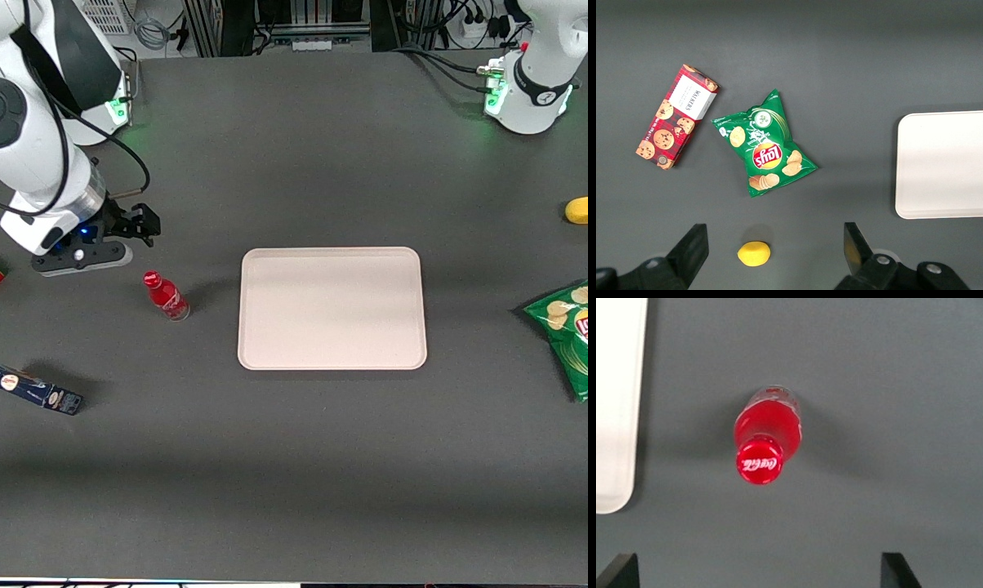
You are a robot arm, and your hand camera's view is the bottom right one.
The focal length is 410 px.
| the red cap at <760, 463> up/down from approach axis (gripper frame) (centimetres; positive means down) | -1.5 |
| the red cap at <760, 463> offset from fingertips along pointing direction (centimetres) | 9.7 |
